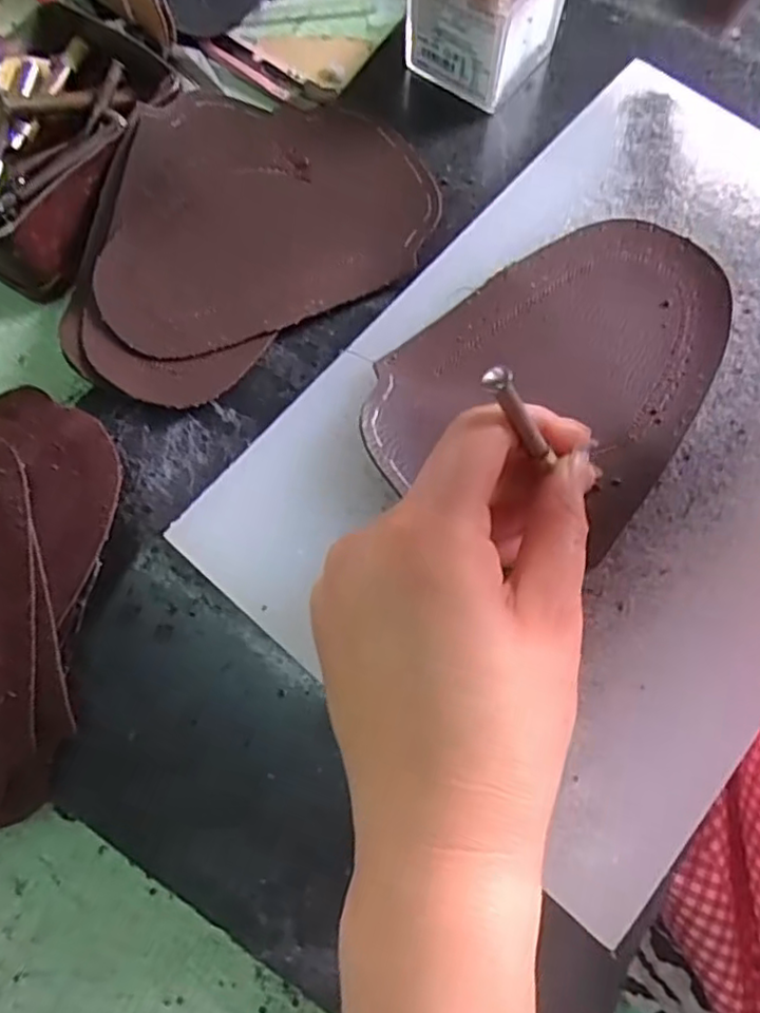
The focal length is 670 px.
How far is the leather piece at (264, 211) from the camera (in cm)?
30.4
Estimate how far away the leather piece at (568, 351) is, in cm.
25.5
